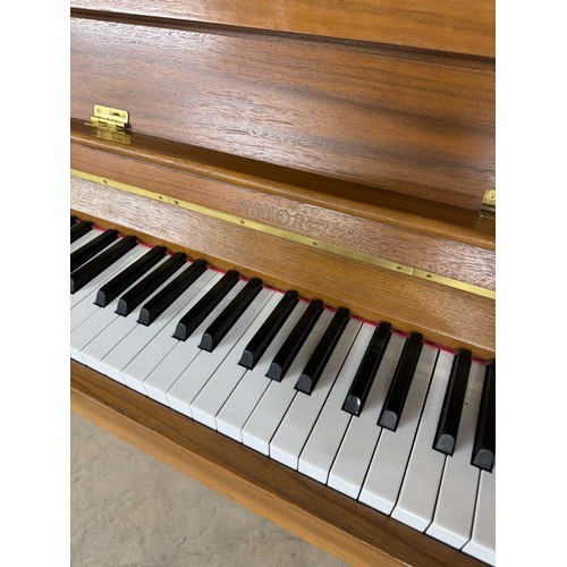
Q: how far away is the gold brass strip from the camera in this shot
[mm] Number only.
A: 485
Q: Estimate the distance that separates the gold brass strip at (288, 236) and the black piano key at (485, 423). [mm] Number only.
A: 206
Q: I'd like the distance from the camera to the black piano key at (485, 423). [mm] Number only.
A: 430
Q: What's the depth of the white piano key at (460, 473) in this frame, in mm? Number only.
A: 420
Q: How much more depth does point (225, 204) have than point (353, 474), in mm? Number only.
A: 76
Q: What distance is point (107, 31) from the camera at, in mm? Number only.
A: 514
Q: In this picture, how far from the camera is point (328, 168), in mm? Number only.
A: 470
